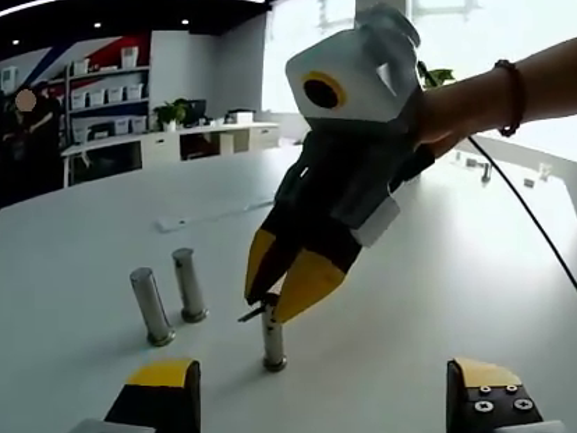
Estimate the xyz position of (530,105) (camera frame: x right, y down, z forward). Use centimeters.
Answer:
(18.6, -9.3, 16.2)

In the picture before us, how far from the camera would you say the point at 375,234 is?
0.170 m

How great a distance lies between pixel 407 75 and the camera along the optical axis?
0.151 m

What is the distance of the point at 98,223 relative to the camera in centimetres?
47.0

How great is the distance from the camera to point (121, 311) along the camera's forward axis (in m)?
0.251

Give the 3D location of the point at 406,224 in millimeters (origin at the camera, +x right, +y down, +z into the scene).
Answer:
(199, 13, 471)

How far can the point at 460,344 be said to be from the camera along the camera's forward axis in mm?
208

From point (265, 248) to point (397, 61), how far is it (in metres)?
0.140

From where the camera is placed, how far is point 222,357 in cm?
20.8

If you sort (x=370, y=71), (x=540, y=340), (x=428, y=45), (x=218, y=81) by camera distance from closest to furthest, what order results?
1. (x=370, y=71)
2. (x=540, y=340)
3. (x=428, y=45)
4. (x=218, y=81)

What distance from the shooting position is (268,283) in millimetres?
186

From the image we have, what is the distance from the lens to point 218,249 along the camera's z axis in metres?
0.381

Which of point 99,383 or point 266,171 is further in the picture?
point 266,171

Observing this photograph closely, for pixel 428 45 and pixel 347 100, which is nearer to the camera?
pixel 347 100

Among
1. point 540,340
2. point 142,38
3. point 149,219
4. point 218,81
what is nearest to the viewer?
point 540,340

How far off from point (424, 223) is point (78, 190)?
902mm

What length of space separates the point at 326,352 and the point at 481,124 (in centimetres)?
21.7

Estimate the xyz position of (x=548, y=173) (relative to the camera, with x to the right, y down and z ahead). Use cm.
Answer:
(138.3, -26.5, 111.8)

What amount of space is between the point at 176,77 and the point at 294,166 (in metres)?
5.864

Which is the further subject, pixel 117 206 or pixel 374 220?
pixel 117 206

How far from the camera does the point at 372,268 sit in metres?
0.339

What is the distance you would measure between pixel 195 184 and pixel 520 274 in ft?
2.291

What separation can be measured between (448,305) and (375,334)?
3.75 inches
